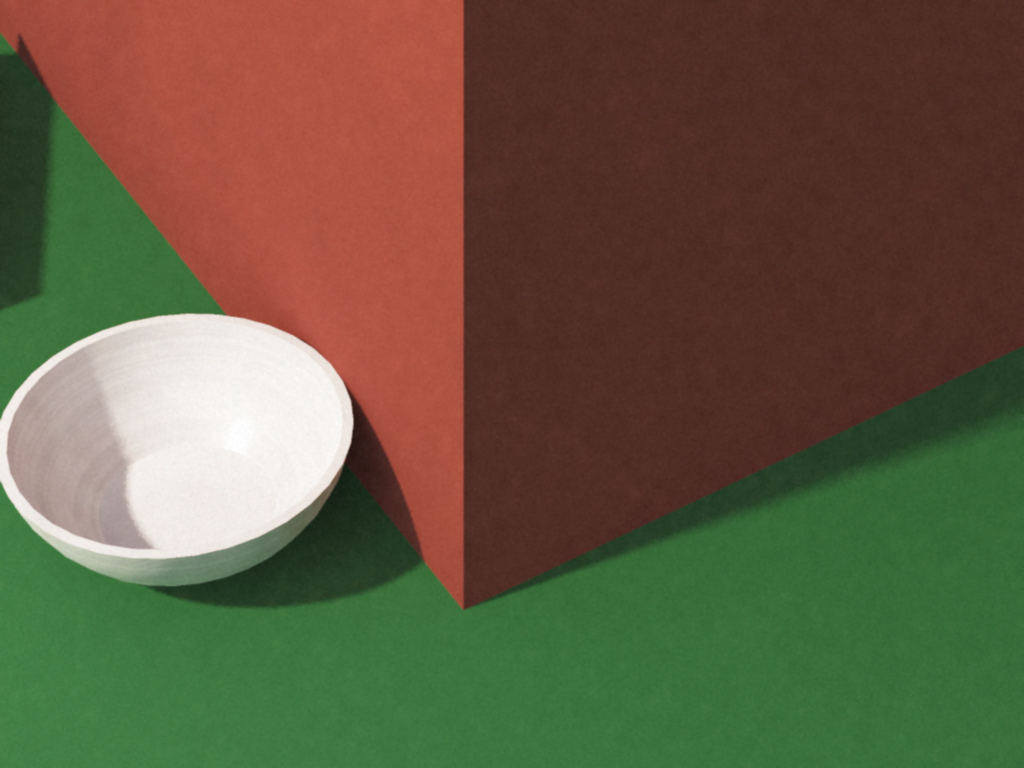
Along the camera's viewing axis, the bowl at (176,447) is 20.9 inches out.
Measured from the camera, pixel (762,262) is 18.6 inches away.
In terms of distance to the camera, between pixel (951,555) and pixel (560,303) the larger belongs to pixel (951,555).
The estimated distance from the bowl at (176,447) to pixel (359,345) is 3.1 inches.
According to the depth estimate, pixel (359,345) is 19.2 inches from the camera.
